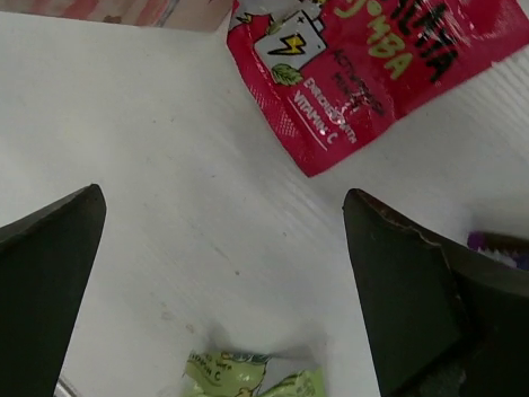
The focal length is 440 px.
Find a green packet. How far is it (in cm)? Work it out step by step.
Position in the image: (225, 382)
Edge pixels: (184, 382), (323, 382)
Apparent span = 323 − 184 = 139 px
Real span ≈ 7.0 cm
Depth = focal length × real span / apparent span = 440 × 7.0 / 139 = 22.2 cm
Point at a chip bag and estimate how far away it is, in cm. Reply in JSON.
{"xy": [405, 12], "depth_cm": 16.6}
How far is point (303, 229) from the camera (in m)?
0.210
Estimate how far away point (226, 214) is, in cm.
22.3
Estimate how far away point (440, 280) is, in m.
0.079
